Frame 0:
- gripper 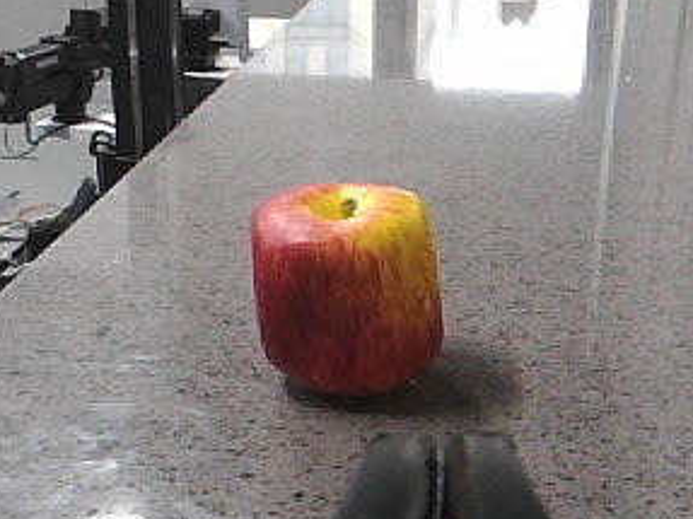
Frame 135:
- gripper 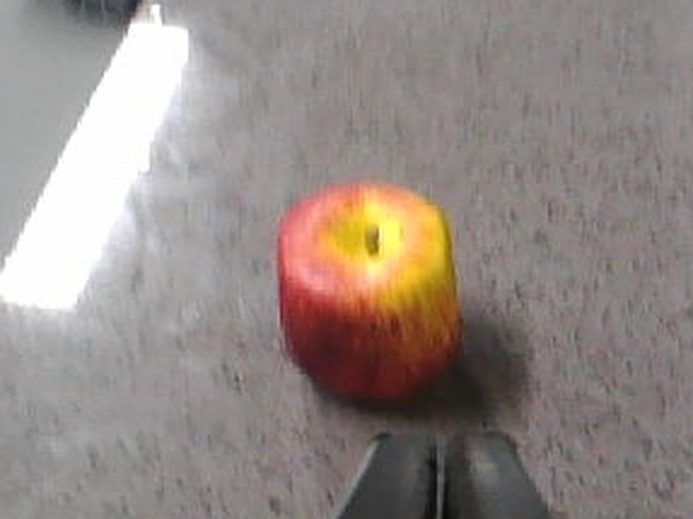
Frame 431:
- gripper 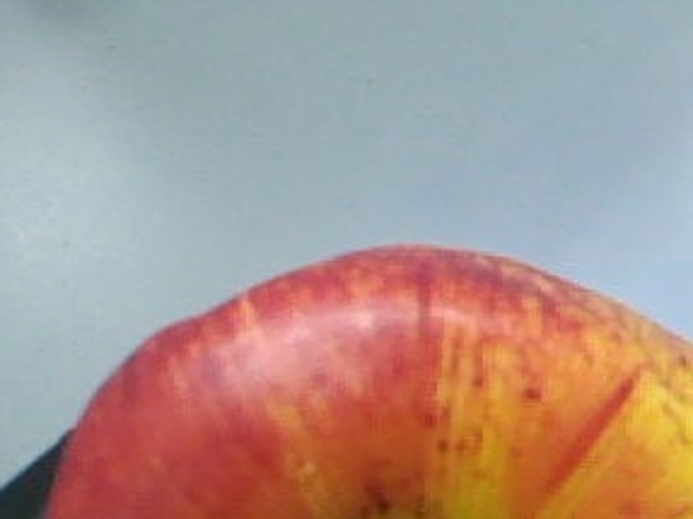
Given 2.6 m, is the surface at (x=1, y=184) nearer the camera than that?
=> yes
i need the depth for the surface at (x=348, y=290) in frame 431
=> 0.099 m
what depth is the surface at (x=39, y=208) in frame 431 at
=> 1.439 m
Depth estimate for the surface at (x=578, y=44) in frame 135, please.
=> 0.605 m
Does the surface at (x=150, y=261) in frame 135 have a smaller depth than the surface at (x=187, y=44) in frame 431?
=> yes
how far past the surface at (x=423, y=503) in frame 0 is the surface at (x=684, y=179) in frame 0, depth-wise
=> 0.553 m
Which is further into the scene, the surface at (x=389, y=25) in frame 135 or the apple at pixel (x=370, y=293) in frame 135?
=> the surface at (x=389, y=25) in frame 135
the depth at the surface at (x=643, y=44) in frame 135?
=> 0.605 m
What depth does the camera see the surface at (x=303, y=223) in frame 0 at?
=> 0.398 m
